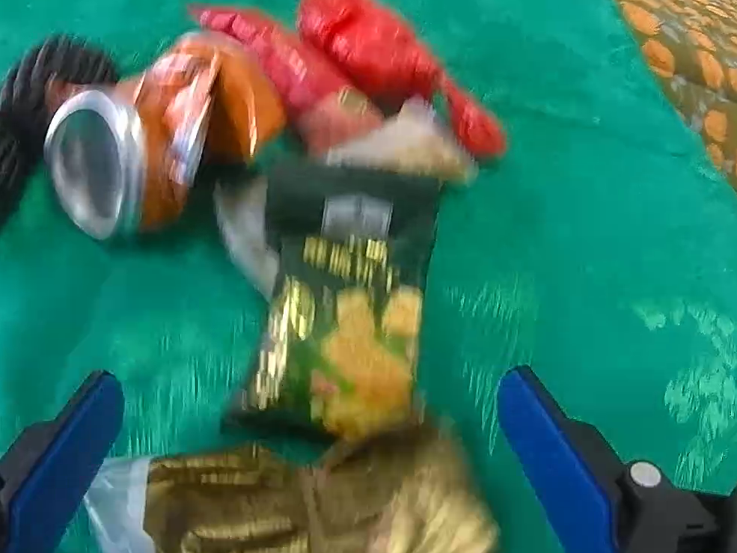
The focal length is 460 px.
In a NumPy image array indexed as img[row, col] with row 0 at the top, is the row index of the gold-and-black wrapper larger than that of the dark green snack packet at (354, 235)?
yes
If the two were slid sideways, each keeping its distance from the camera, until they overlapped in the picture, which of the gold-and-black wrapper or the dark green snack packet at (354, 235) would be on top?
the gold-and-black wrapper
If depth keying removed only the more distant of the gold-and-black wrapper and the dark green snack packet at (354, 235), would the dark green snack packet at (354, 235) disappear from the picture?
yes
